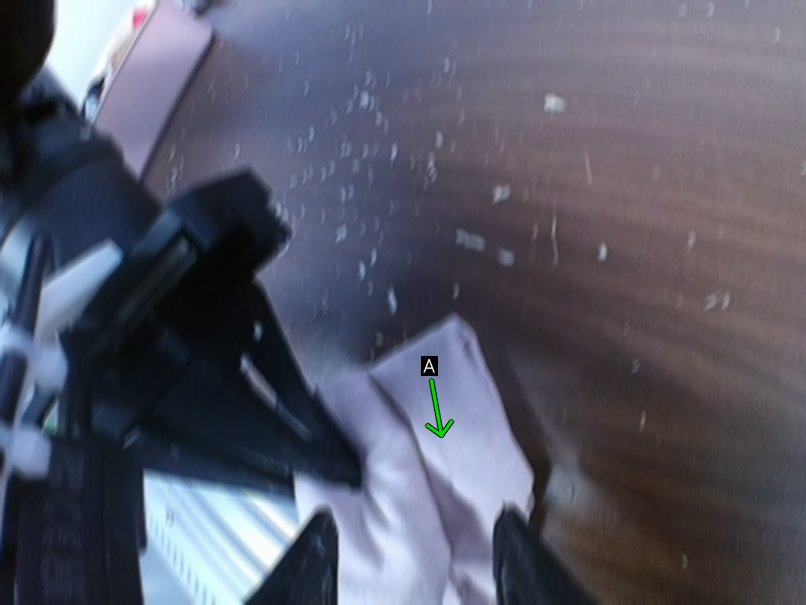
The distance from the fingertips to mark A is 5 cm.
